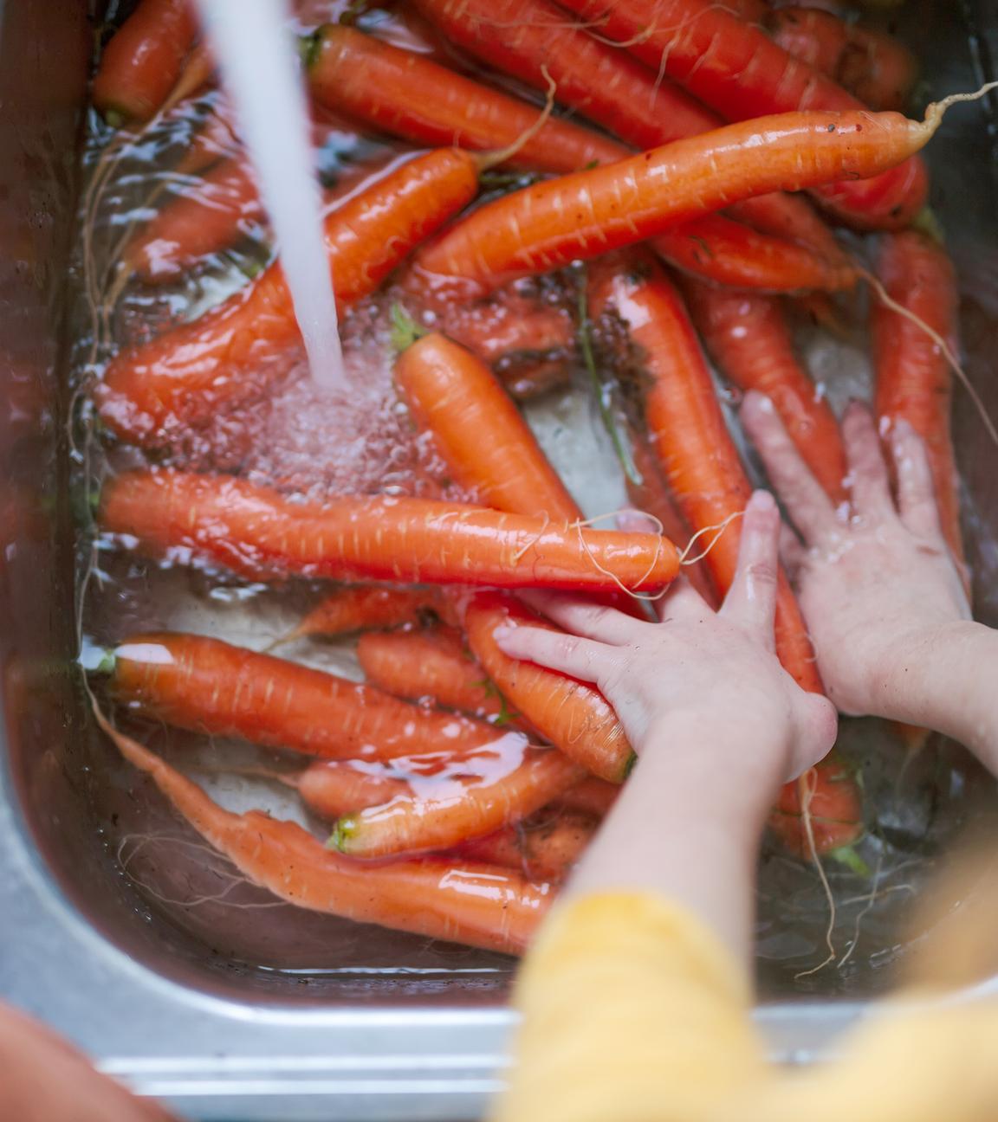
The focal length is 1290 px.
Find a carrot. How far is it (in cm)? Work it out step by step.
Location: (695, 442)
Opposite edges: (623, 262), (857, 833)
Apparent size = √((857 - 623)² + (833 - 262)²) = 617 px
True size ≈ 19.3 cm
Depth = focal length × true size / apparent size = 1290 × 19.3 / 617 = 40.4 cm
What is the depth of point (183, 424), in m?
0.404
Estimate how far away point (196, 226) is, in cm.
41.4
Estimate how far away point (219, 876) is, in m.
0.387
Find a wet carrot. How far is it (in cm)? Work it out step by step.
Location: (374, 537)
Opposite edges: (105, 510), (675, 568)
Apparent size = √((675 - 105)² + (568 - 510)²) = 573 px
True size ≈ 17.2 cm
Depth = focal length × true size / apparent size = 1290 × 17.2 / 573 = 38.7 cm
